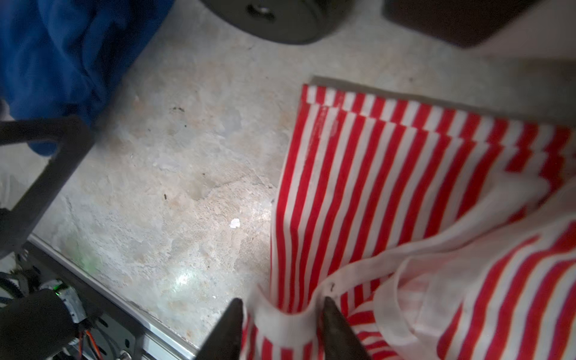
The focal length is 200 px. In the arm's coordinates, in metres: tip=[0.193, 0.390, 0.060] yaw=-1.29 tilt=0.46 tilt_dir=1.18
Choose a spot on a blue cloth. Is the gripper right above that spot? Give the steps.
Blue cloth: at (70, 44)
Going straight down, the gripper lands at: (275, 309)
Gap right in the image ~ -0.139 m
Gap up in the image ~ 0.131 m
Image right, in the arm's axes = (cos(yaw), sin(yaw)) = (cos(-1.29), sin(-1.29)) = (0.277, -0.961)
Image up, in the arm's axes = (-sin(yaw), cos(yaw)) = (0.961, 0.277)
Move = gap right * image right + gap up * image up = -0.139 * (0.277, -0.961) + 0.131 * (0.961, 0.277) = (0.087, 0.170) m
Goal = tip + move = (0.193, 0.390) + (0.087, 0.170) = (0.280, 0.560) m
Length of the move = sqrt(0.087**2 + 0.170**2) = 0.191 m
Lined up (within 0.02 m)? 0.191 >= 0.02, so no
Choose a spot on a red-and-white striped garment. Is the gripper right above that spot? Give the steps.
Red-and-white striped garment: at (421, 225)
Going straight down, the gripper lands at: (275, 309)
Gap right in the image ~ 0.063 m
Gap up in the image ~ 0.034 m
Image right, in the arm's axes = (cos(yaw), sin(yaw)) = (cos(-1.29), sin(-1.29)) = (0.277, -0.961)
Image up, in the arm's axes = (-sin(yaw), cos(yaw)) = (0.961, 0.277)
Move = gap right * image right + gap up * image up = 0.063 * (0.277, -0.961) + 0.034 * (0.961, 0.277) = (0.050, -0.051) m
Goal = tip + move = (0.193, 0.390) + (0.050, -0.051) = (0.243, 0.339) m
Length of the move = sqrt(0.050**2 + (-0.051)**2) = 0.071 m
Lined up (within 0.02 m)? 0.071 >= 0.02, so no
